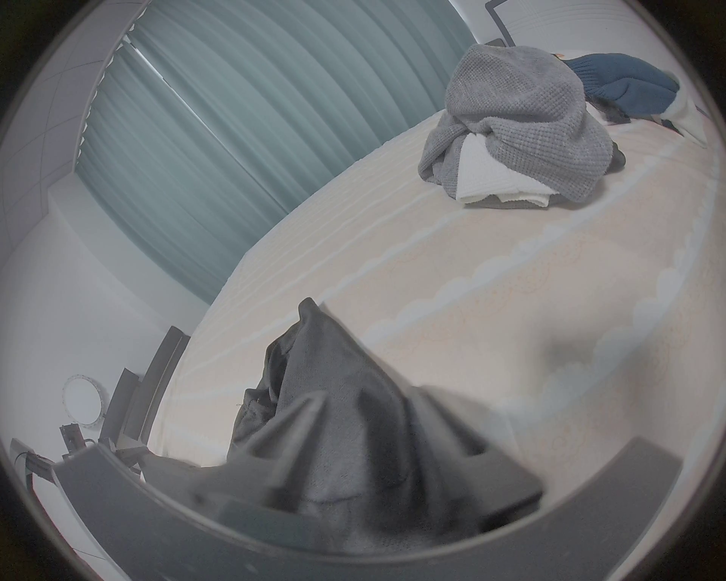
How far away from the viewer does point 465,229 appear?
0.144 meters

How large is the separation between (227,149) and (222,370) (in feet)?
4.893

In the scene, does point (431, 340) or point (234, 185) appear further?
point (234, 185)

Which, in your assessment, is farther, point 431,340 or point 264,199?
point 264,199

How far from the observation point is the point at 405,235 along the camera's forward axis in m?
0.191

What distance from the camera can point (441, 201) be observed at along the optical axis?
0.192 m

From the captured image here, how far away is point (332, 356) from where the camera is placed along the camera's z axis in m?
0.111

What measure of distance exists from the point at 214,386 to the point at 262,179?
1.370 m

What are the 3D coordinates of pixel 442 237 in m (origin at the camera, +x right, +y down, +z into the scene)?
(0.068, -0.045, 0.156)

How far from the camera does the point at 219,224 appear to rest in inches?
54.44

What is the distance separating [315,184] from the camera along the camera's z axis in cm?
119.1

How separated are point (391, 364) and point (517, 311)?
3.01 inches

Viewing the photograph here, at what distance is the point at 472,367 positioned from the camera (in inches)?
3.34

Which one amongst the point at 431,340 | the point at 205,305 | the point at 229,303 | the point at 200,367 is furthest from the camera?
the point at 205,305

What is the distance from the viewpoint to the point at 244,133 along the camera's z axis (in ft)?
3.078

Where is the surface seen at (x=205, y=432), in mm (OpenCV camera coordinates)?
(-225, 201, 193)

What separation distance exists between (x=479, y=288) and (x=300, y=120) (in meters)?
1.390

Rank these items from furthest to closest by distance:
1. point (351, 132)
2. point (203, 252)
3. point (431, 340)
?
point (203, 252) → point (351, 132) → point (431, 340)

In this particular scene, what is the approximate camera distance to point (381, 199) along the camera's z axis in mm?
298

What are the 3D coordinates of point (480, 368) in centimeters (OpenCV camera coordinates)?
(5.7, 3.7, 8.2)

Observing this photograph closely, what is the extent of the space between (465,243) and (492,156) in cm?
7.5

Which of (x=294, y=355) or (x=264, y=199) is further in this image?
(x=264, y=199)

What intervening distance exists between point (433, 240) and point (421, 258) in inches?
0.89
